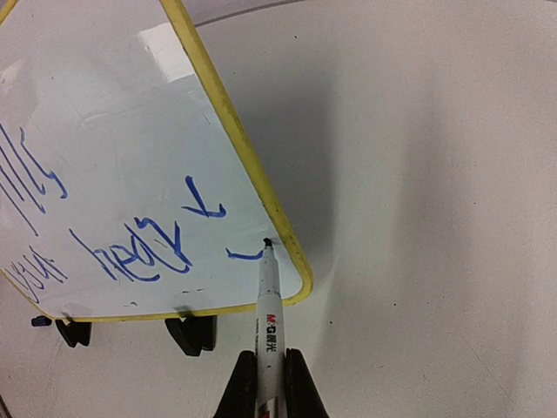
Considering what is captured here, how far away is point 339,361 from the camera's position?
0.161 metres

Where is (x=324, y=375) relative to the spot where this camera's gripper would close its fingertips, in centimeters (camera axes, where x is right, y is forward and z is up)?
(2.9, 6.7, -4.9)

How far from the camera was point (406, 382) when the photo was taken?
140 mm

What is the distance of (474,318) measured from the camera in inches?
5.48

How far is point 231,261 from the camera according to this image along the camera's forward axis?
15.4cm

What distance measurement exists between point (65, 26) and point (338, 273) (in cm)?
19.8

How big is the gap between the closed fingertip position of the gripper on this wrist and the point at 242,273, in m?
0.070

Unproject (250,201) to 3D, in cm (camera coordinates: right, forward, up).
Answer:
(-0.9, 13.0, 0.3)

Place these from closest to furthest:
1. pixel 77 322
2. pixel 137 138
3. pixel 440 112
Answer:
1. pixel 137 138
2. pixel 440 112
3. pixel 77 322

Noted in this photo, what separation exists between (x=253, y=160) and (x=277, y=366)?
0.077 metres

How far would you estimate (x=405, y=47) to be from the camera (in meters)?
0.244

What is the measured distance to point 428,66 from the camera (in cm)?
22.4

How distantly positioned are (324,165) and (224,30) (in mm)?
311

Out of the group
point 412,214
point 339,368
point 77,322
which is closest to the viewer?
point 339,368

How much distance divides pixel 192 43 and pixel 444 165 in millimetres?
177

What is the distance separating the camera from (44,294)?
0.718 ft

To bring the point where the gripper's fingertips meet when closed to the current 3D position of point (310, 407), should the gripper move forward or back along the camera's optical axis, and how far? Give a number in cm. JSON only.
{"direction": "back", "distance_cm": 3.3}

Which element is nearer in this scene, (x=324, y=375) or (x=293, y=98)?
(x=324, y=375)

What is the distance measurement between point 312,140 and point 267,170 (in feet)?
0.145

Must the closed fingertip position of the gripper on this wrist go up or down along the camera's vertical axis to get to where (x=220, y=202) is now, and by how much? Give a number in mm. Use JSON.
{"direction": "up", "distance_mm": 54}

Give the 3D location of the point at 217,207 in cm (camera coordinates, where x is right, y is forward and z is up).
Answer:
(-2.5, 13.4, 0.1)

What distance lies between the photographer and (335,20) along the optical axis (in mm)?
303

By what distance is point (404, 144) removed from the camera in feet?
0.668

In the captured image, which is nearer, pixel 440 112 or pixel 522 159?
pixel 522 159

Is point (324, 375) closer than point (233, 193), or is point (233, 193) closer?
point (233, 193)

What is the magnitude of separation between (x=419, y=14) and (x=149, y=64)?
0.311m

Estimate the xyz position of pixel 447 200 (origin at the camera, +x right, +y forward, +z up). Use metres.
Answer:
(0.115, 0.174, 0.006)
